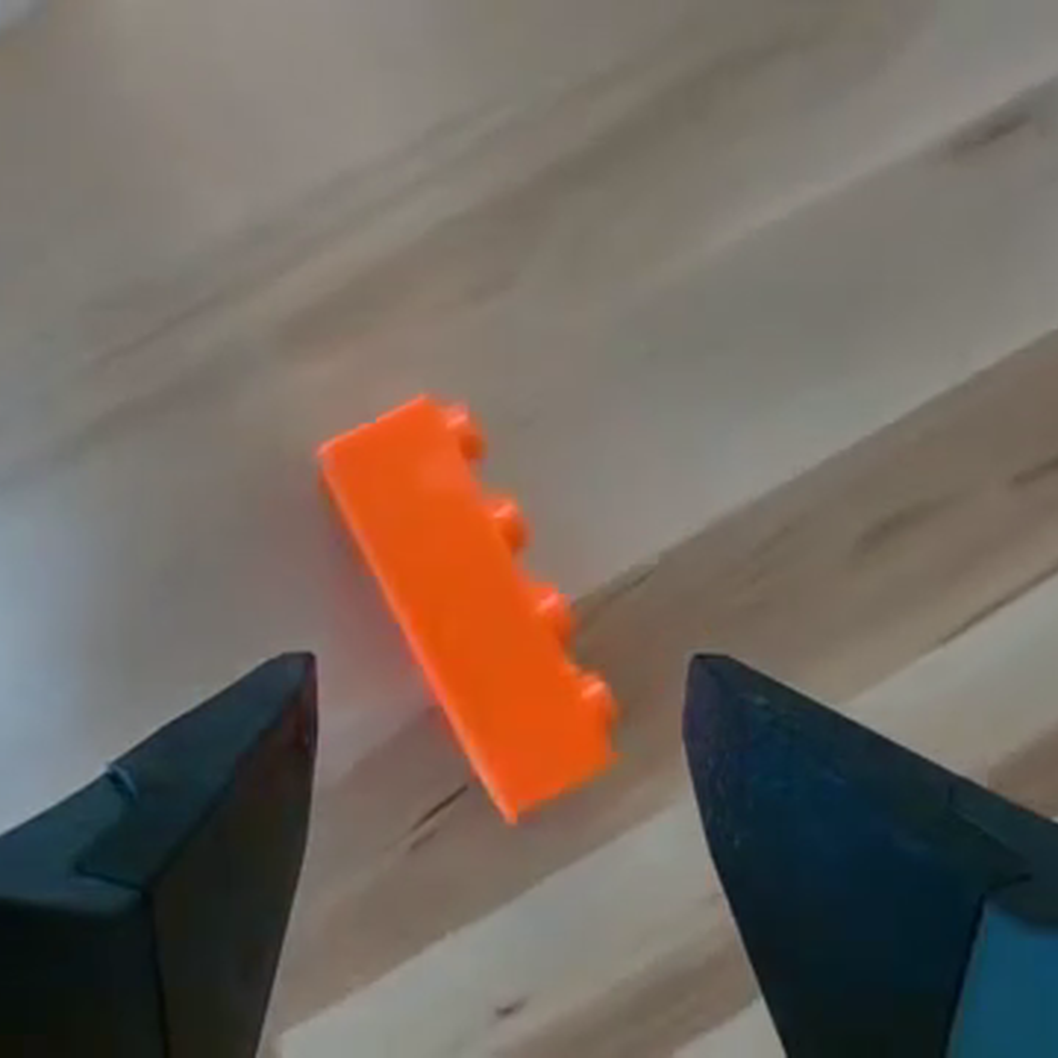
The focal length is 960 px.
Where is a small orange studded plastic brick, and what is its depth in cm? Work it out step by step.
Location: (468, 601)
Opposite edges: (380, 416), (573, 789)
Size in the image = √((573 − 380)² + (789 − 416)²) = 420 px
Actual size ≈ 6.4 cm
Depth = focal length × actual size / size in the image = 960 × 6.4 / 420 = 14.6 cm
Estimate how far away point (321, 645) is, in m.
0.173
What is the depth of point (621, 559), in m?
0.178
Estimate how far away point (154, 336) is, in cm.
16.7
